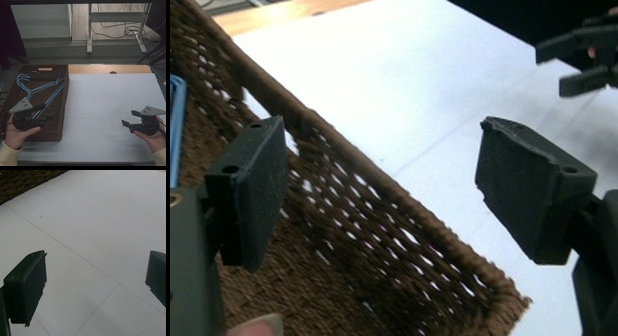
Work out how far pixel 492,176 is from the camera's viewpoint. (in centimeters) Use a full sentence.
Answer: The camera is separated from pixel 492,176 by 11 cm.
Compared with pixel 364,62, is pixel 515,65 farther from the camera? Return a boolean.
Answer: True
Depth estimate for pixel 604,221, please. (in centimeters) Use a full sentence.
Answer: Along the camera's viewing axis, pixel 604,221 is 7 cm out.
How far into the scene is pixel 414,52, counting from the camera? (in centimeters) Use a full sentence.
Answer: Along the camera's viewing axis, pixel 414,52 is 49 cm out.
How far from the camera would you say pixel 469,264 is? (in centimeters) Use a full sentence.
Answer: The estimated depth of pixel 469,264 from the camera is 14 cm.
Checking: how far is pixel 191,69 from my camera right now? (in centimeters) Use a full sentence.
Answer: Pixel 191,69 sits 29 cm from the camera.
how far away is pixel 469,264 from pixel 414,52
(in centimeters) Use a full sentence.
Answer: Taking depth into account, pixel 414,52 and pixel 469,264 are 41 cm apart.
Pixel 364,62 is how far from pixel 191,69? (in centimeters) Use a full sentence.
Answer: As the crow flies, pixel 191,69 to pixel 364,62 is 22 cm.
